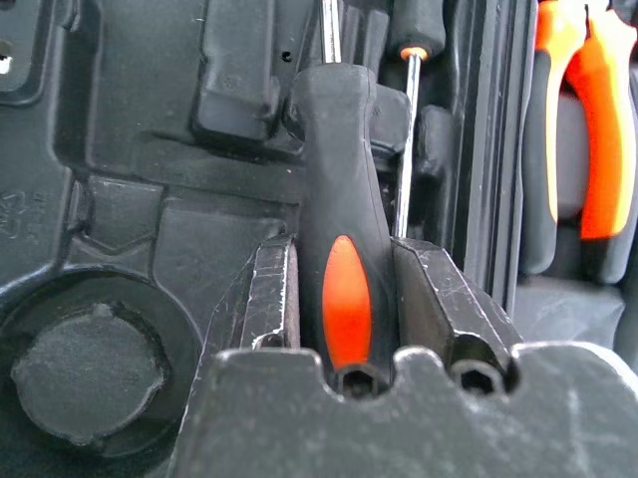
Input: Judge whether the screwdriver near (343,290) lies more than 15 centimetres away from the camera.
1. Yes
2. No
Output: 2
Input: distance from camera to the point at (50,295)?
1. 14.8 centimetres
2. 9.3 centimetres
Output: 2
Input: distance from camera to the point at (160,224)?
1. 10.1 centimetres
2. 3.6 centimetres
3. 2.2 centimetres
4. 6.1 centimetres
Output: 1
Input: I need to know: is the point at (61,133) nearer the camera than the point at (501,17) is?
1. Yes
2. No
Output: 1
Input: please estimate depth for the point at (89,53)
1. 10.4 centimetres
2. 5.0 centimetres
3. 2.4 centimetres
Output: 1
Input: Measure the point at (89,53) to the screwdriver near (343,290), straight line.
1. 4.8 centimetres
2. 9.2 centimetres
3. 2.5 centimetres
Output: 2
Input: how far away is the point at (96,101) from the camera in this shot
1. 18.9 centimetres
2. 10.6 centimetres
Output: 2
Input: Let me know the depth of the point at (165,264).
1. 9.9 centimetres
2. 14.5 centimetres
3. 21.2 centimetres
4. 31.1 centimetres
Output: 1
